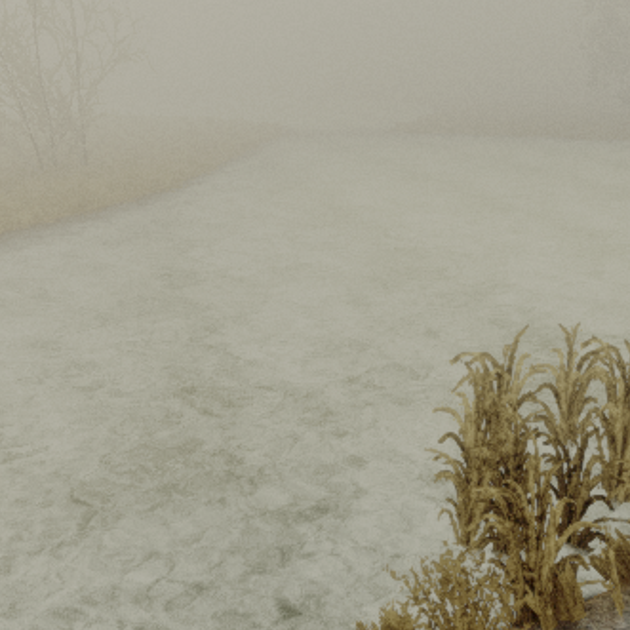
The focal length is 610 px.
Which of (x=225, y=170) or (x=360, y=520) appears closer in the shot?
(x=360, y=520)

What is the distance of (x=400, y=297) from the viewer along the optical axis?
11.7 metres

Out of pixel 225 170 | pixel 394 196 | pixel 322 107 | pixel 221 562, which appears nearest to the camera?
pixel 221 562

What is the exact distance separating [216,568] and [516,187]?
20.0 meters

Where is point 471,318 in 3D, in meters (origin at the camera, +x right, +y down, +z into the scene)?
(2.80, 0.04, 10.66)

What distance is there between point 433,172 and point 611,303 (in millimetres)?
15648

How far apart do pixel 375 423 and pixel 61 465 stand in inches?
142

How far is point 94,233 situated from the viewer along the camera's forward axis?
16316 millimetres

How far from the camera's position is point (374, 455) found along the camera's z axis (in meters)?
7.09

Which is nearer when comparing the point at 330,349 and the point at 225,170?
the point at 330,349

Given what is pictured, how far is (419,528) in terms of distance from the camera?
5.99 meters

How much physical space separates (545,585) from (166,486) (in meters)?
4.12

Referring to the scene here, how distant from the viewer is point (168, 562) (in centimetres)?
580

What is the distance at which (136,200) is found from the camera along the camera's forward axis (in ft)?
65.3

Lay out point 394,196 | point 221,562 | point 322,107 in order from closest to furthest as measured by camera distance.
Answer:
point 221,562
point 394,196
point 322,107

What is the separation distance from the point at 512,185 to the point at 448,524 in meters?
19.2

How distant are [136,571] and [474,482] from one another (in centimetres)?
307

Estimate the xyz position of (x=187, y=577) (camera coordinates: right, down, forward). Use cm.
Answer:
(-108, 225, 562)

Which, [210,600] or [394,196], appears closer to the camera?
[210,600]

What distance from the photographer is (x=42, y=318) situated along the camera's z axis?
1116 centimetres

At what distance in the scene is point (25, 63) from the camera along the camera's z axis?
2196cm
